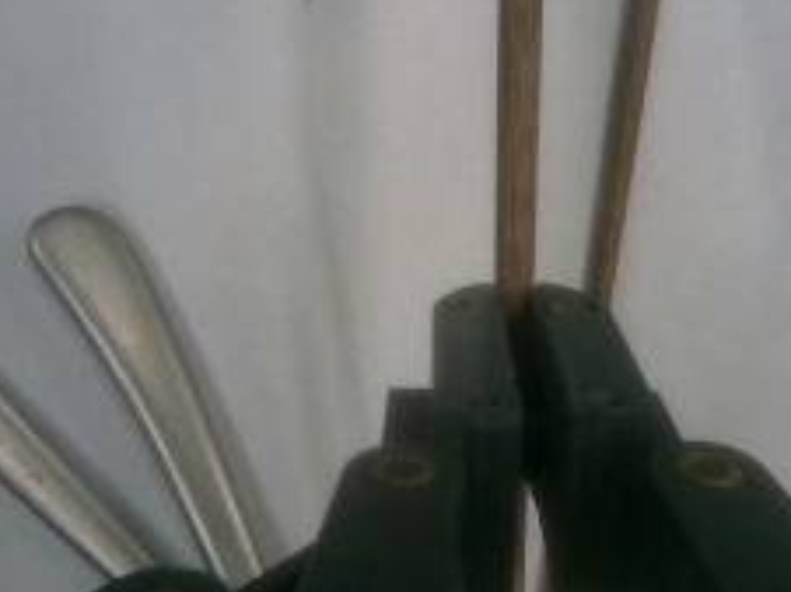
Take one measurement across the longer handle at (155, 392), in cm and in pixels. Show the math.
Actual span ≈ 1.4 cm
Edges: (129, 407), (190, 373)
Span in the image = √((190 − 129)² + (407 − 373)²) = 70 px
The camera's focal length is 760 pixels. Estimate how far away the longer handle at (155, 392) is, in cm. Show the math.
Depth = focal length × actual span ÷ span in the image = 760 × 1.4 ÷ 70 = 15.2 cm
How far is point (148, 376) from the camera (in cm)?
15.9
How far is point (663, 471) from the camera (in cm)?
6.8
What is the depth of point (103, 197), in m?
0.162
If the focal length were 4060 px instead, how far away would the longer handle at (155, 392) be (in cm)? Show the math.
Depth = focal length × actual span ÷ span in the image = 4060 × 1.4 ÷ 70 = 81.2 cm
